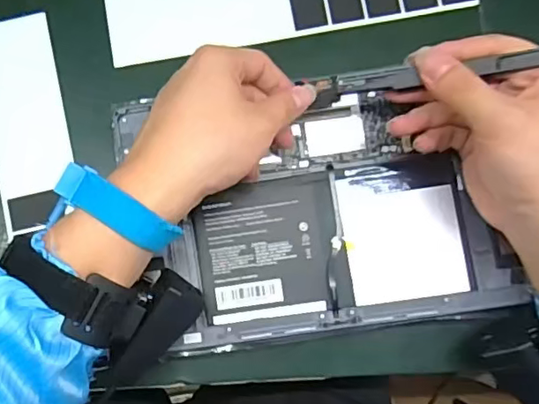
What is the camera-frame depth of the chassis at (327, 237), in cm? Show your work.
Edges: (173, 348), (531, 295)
Actual size across the view ≈ 24.0 cm
Apparent size = sqrt((531 - 173)^2 + (348 - 295)^2) = 362 px
Focal length ≈ 550 px
Depth = focal length * actual size / apparent size = 550 * 24.0 / 362 = 36.5 cm
